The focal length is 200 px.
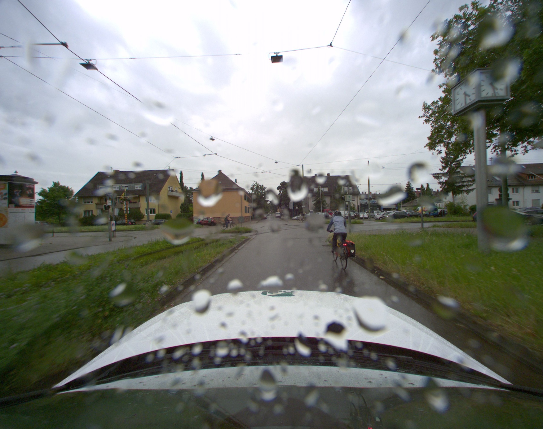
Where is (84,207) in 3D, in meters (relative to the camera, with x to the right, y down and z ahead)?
(-42.61, -1.29, 45.45)

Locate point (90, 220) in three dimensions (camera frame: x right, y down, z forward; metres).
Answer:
(-36.13, 1.34, 39.74)

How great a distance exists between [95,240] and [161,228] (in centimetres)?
1417

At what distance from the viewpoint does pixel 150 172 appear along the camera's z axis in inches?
1985

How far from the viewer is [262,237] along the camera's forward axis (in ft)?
44.4

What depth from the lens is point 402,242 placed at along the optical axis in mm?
5779

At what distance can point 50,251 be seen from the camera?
1056 centimetres

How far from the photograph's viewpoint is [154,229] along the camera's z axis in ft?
91.3

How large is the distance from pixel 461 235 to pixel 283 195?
175 ft

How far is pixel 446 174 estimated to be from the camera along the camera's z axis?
143 ft

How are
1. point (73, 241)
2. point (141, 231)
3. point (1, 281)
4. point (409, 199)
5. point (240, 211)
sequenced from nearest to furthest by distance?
point (1, 281), point (73, 241), point (141, 231), point (240, 211), point (409, 199)

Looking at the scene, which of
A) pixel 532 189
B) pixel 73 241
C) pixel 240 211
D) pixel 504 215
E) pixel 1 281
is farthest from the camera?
pixel 532 189

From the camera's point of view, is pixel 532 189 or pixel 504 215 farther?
pixel 532 189

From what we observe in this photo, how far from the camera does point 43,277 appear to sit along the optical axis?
5.04m

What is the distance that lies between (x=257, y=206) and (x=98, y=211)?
39159 mm

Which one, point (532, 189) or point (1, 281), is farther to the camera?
point (532, 189)

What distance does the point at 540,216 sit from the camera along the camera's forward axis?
16.2 meters

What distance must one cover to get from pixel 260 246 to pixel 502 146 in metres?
16.6

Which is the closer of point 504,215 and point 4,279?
point 4,279

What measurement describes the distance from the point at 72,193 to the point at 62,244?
41.7 metres

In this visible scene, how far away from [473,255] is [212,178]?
43663 mm

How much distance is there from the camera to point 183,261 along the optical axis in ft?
17.3

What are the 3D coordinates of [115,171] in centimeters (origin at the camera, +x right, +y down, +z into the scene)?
(-4039, -1051, 5151)
